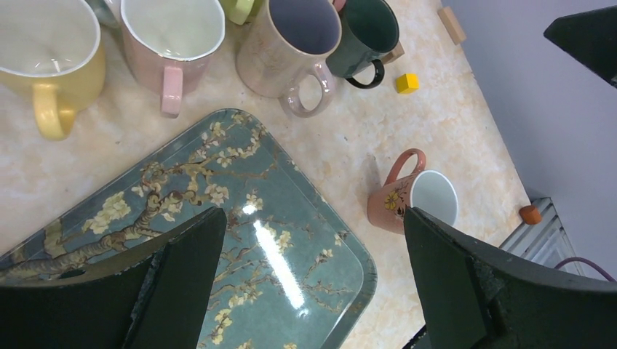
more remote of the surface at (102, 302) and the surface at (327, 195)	the surface at (327, 195)
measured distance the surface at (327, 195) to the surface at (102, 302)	371 millimeters
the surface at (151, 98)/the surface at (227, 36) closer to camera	the surface at (151, 98)
